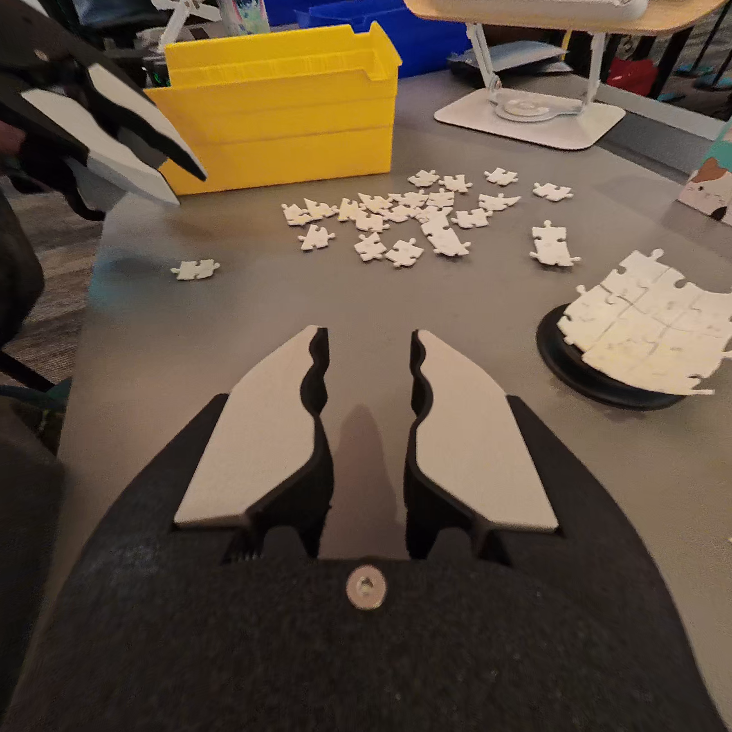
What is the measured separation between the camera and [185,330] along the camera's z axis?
0.850ft

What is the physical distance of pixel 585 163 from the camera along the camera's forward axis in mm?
372

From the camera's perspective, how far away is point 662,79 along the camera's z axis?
202.2cm

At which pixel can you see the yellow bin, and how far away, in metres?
(284, 111), 0.325 metres

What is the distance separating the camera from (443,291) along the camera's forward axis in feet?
0.869

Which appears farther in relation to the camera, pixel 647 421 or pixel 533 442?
pixel 647 421

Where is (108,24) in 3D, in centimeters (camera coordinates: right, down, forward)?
(-77.7, -103.5, 98.3)

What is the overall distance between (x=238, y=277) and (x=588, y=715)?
0.314 meters

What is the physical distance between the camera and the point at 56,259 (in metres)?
1.585

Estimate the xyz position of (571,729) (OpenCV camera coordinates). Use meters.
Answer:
(0.023, 0.041, 0.038)

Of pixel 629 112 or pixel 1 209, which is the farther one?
pixel 629 112

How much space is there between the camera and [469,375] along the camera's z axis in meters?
0.099

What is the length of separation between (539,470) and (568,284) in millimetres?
241

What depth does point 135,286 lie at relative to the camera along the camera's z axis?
0.296m

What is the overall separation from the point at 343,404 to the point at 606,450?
0.495 ft

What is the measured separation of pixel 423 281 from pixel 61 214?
8.196ft

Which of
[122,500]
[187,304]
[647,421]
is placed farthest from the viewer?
[187,304]

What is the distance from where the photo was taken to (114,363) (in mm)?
245
